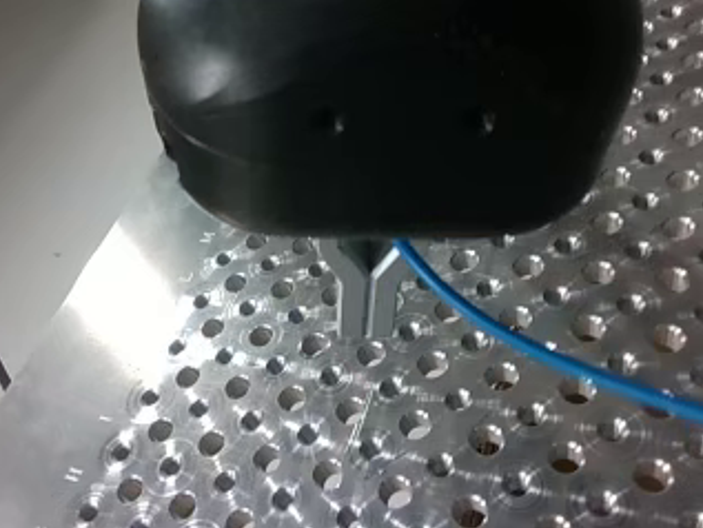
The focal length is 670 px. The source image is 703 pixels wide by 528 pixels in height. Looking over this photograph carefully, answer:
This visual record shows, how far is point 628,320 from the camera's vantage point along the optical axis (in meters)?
0.195

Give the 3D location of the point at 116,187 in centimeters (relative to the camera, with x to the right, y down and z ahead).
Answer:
(-53.0, -17.3, 150.1)

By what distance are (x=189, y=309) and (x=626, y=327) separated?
0.144 metres

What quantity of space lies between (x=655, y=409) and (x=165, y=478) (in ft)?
0.457

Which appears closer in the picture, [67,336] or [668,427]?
[668,427]

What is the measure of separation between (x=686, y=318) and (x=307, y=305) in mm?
114

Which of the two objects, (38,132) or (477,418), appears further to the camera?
(38,132)

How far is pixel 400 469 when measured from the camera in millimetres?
185

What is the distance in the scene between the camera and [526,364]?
0.639ft

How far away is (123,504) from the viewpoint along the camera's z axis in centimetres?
19.9

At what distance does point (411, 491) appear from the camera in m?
0.181

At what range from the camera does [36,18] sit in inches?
86.65

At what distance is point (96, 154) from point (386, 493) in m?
1.598

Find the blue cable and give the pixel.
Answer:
[548, 358]

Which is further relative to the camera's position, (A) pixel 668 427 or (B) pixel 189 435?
(B) pixel 189 435

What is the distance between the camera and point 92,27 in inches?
80.51

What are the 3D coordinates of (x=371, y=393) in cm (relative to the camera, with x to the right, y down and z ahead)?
(0.6, 3.9, 20.2)

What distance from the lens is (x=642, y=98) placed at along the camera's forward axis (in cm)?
24.7
